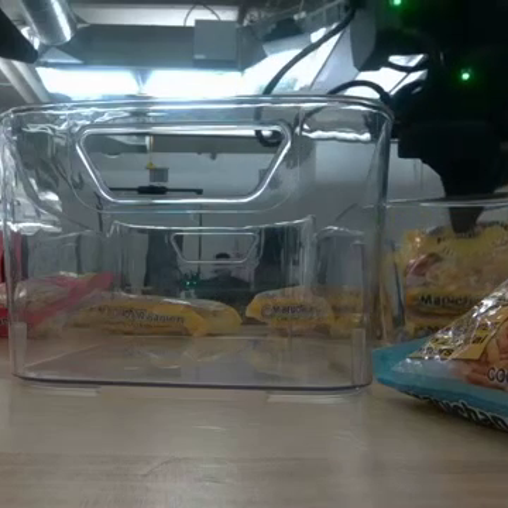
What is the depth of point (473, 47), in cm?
37.3
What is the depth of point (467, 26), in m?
0.37
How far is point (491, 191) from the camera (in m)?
0.42
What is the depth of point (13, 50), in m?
0.43
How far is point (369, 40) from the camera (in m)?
0.37
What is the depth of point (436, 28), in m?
0.37
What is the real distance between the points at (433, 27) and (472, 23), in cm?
3.4
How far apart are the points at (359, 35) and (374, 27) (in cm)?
3.1
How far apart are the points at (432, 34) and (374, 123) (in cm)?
8.4
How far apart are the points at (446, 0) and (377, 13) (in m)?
0.06
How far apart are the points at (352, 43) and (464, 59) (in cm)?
9.2
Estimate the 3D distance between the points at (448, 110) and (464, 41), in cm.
5.4
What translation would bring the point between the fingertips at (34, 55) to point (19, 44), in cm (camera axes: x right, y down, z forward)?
-1.1, -0.6, -1.2
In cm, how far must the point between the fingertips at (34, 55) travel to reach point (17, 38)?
2.0
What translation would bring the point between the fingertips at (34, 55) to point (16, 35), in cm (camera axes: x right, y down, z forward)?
-1.3, -1.3, -1.4
